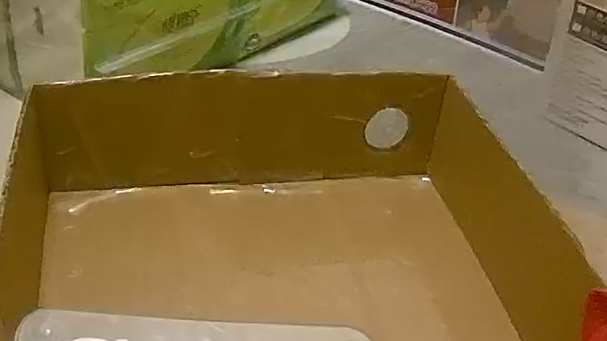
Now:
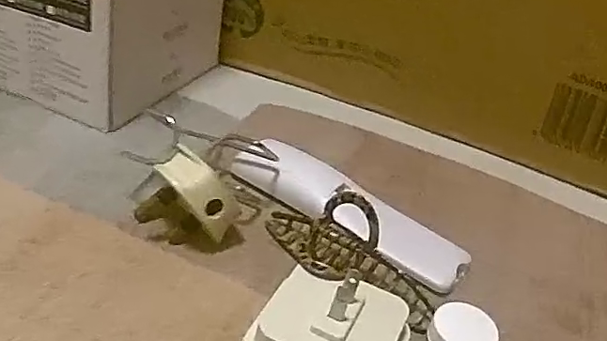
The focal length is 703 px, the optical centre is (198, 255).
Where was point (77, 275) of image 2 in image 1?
out of view
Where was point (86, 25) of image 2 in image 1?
out of view
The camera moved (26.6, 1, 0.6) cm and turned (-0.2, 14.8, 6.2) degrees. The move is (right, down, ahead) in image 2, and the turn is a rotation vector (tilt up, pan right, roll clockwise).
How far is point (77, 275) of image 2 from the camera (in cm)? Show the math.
Same point in image 1: out of view, so can't triangulate
Depth ≈ 33.5 cm
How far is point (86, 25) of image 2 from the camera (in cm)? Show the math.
Same point in image 1: out of view, so can't triangulate
Depth ≈ 39.2 cm
